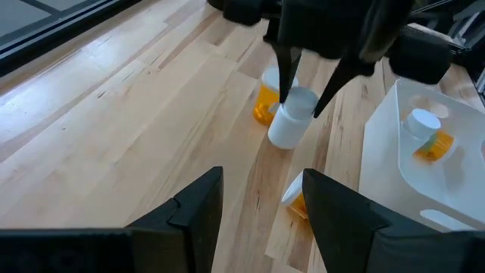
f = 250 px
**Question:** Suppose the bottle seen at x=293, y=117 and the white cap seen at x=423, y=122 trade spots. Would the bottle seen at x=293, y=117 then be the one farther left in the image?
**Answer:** no

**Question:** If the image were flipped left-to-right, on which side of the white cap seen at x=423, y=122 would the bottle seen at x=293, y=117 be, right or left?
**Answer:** right

